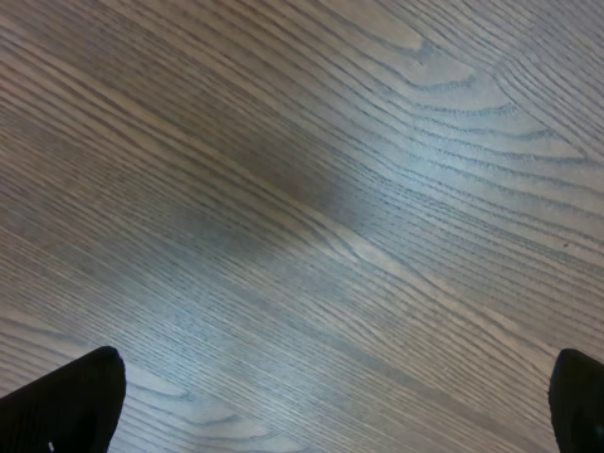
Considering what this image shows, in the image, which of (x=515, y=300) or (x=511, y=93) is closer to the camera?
(x=511, y=93)

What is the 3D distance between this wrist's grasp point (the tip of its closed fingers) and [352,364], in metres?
0.208

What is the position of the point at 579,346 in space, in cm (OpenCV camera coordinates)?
(20.5, 8.9, 28.5)

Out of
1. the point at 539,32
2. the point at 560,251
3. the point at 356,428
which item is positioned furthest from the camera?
the point at 356,428

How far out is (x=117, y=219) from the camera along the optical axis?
26.6 centimetres

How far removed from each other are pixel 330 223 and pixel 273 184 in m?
0.044

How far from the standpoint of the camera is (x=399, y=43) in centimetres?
23.8

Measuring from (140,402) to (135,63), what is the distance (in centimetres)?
22.8

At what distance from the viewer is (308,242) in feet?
0.880

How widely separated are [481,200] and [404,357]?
4.84 inches

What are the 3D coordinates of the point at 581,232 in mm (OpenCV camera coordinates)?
(191, 4, 265)

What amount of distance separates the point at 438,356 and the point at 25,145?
0.990ft

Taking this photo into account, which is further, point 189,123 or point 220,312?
point 220,312

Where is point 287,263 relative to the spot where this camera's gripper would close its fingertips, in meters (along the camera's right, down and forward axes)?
(-0.015, -0.009, 0.177)

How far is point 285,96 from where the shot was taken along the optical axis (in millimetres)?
247

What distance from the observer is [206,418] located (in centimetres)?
30.2

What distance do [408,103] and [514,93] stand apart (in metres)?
0.067

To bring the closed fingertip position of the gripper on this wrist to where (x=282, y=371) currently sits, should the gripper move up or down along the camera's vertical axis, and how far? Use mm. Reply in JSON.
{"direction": "down", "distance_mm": 70}

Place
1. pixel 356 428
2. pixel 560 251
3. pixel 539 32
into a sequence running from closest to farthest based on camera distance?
pixel 539 32
pixel 560 251
pixel 356 428

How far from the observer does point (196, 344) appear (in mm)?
287

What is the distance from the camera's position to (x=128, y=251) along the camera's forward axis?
0.271 metres

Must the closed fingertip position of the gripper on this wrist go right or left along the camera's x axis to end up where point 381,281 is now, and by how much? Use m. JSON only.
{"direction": "right", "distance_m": 0.048}

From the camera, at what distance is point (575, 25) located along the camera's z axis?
0.234m

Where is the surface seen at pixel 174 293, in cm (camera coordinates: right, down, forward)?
(-8.4, 4.5, 27.8)

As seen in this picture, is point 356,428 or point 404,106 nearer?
point 404,106

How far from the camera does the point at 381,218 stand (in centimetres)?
26.4

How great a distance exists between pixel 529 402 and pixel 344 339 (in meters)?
0.153
